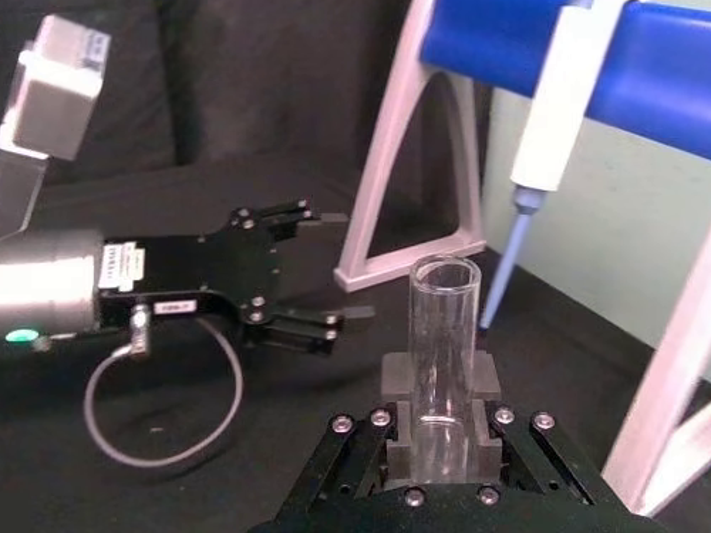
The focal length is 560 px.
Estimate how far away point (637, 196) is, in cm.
76.4
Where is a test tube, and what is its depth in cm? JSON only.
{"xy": [431, 435], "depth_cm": 14.5}
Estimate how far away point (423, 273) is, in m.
0.144
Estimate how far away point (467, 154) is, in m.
0.524
